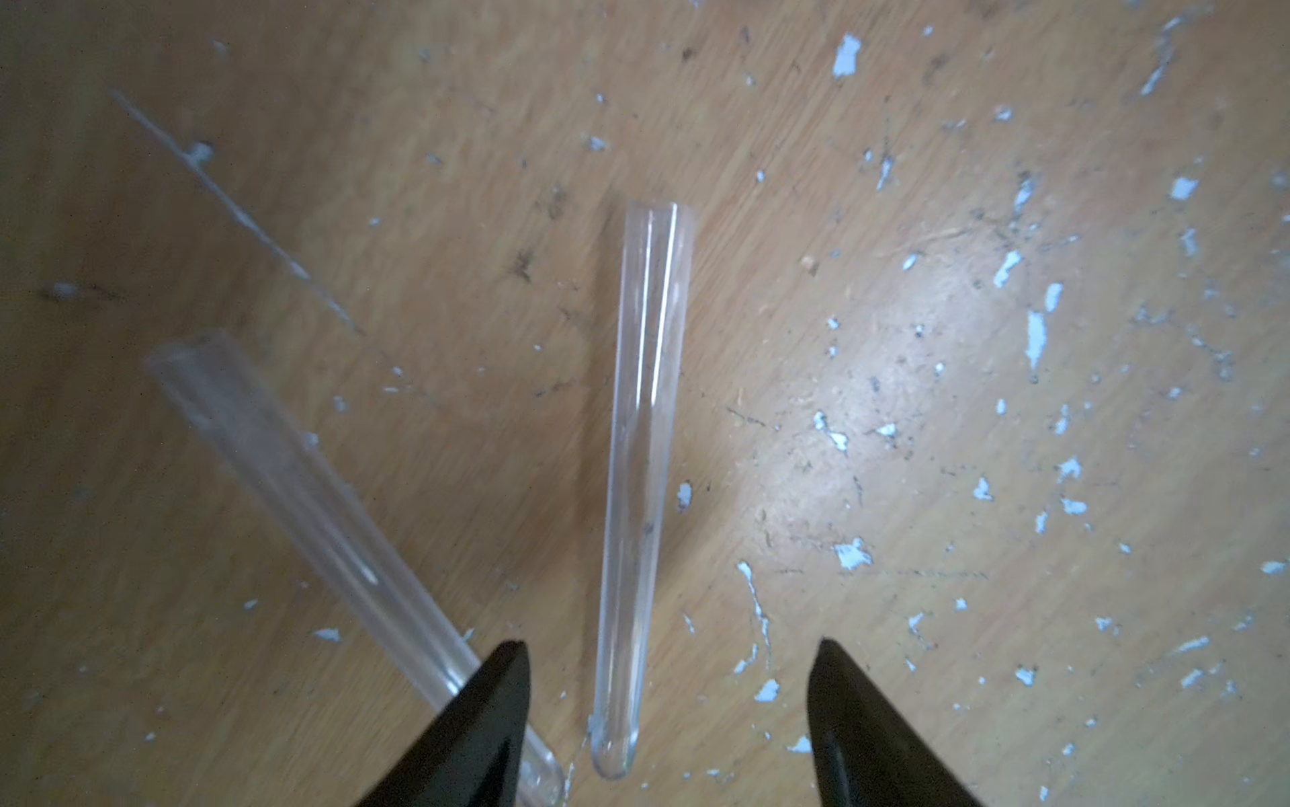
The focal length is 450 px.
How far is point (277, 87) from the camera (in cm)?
9.1
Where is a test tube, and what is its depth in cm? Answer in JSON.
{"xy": [660, 225], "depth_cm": 10.4}
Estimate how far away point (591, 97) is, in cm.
9.6
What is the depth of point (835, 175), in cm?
10.5
